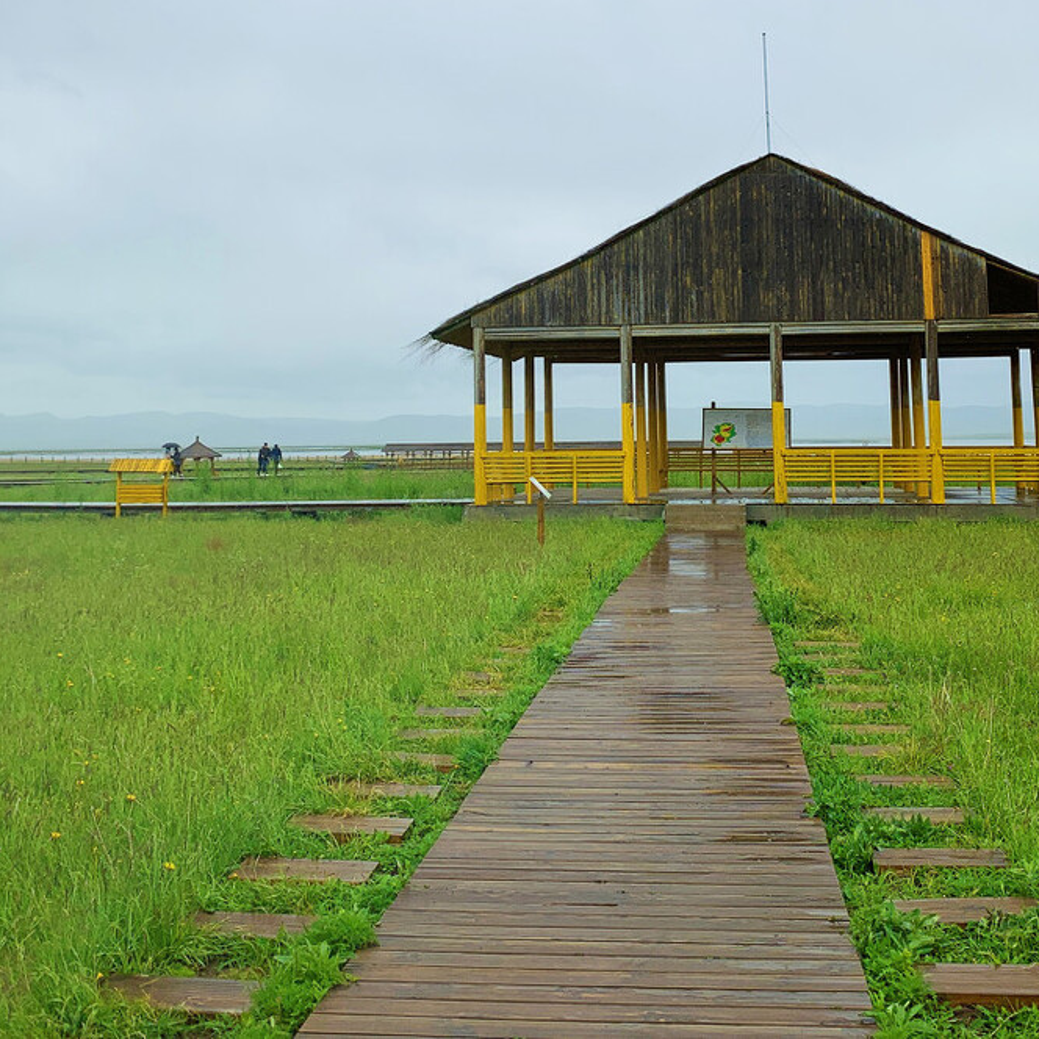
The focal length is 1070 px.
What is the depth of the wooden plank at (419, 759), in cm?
566.8
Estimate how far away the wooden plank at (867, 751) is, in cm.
579.1
